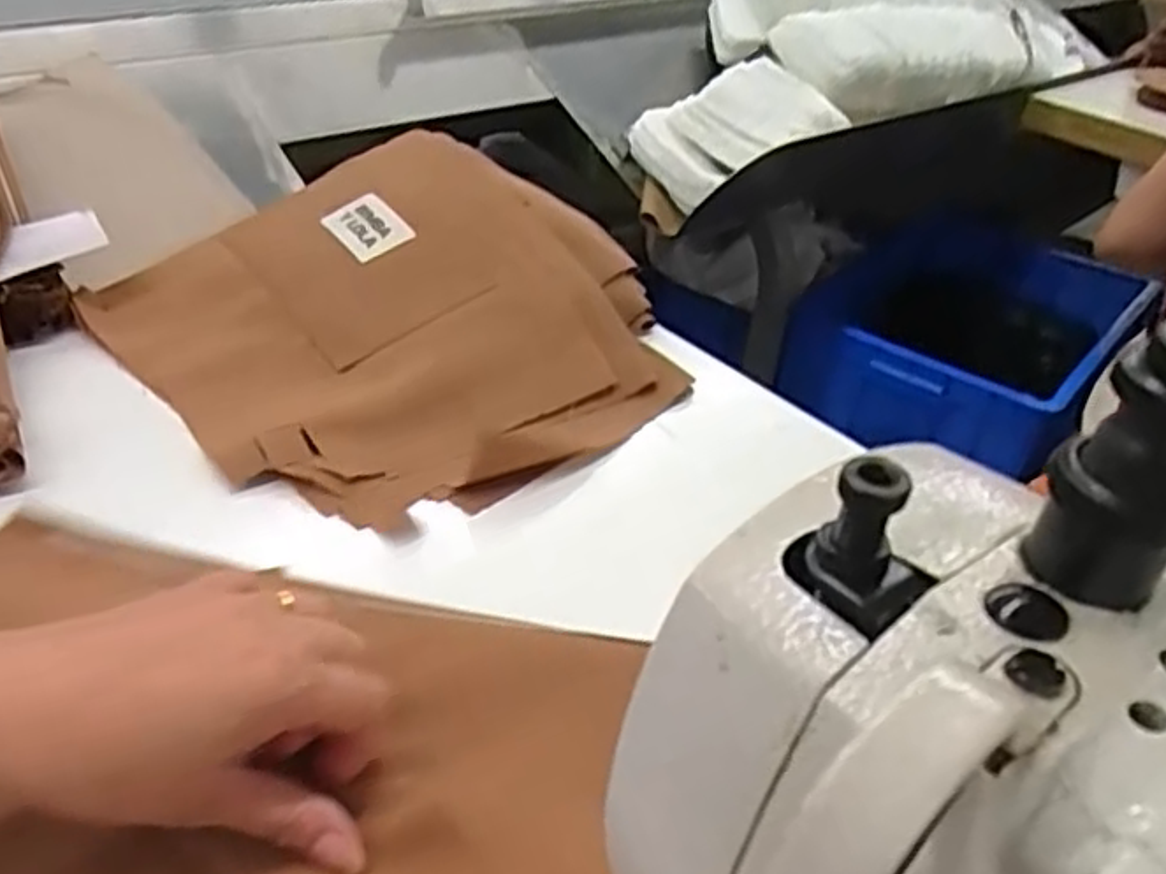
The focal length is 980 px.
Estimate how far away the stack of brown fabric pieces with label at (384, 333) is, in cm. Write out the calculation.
Opposite edges: (197, 446), (613, 240)
Physical span ≈ 29.1 cm
Span in pixels = √((613 - 197)² + (446 - 240)²) = 464 px
Distance from the camera = focal length × physical span / span in pixels = 980 × 29.1 / 464 = 61.5 cm
